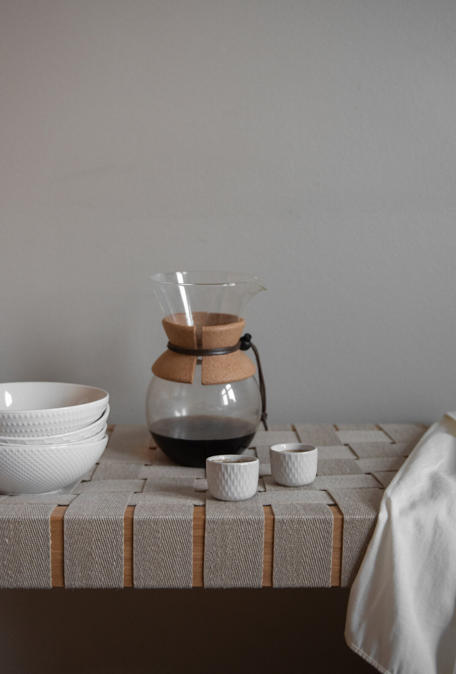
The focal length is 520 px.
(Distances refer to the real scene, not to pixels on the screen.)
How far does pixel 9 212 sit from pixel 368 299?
725mm

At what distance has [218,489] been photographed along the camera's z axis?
68 centimetres

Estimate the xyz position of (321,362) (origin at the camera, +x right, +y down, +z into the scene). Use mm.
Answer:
(191, 53, 1072)

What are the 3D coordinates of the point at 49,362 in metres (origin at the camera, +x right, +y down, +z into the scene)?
(-0.36, 0.05, 1.06)

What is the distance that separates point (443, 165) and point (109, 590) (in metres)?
1.08

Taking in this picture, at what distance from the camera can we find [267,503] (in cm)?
68

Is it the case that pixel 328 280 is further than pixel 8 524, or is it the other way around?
pixel 328 280

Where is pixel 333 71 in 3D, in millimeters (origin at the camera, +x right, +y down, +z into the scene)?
(201, -505, 994)

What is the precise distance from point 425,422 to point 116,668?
0.81 m

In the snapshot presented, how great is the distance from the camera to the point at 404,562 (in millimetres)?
626

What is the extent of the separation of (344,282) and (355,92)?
0.36 meters

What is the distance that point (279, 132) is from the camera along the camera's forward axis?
3.29 feet

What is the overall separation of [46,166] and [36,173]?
2cm

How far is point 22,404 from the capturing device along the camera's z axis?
33.8 inches

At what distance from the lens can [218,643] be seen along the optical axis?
3.51 ft

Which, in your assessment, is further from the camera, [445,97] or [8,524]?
[445,97]

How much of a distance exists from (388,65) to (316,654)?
118 cm

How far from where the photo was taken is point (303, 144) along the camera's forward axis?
1.01 m

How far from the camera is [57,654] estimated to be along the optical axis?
107cm

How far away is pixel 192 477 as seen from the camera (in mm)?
783

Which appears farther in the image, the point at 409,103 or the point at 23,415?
the point at 409,103
